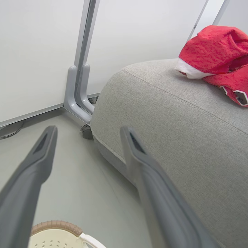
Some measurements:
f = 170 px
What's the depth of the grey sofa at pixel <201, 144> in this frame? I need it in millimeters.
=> Close to 343 mm.
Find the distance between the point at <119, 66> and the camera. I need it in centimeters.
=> Looks like 87.1 cm.
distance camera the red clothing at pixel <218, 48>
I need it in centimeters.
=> It's 36.6 cm away.
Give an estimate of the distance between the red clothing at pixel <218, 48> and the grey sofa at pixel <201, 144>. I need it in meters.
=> Around 0.198 m.
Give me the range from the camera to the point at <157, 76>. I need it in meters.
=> Close to 0.413 m.
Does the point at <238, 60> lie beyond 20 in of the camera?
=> no
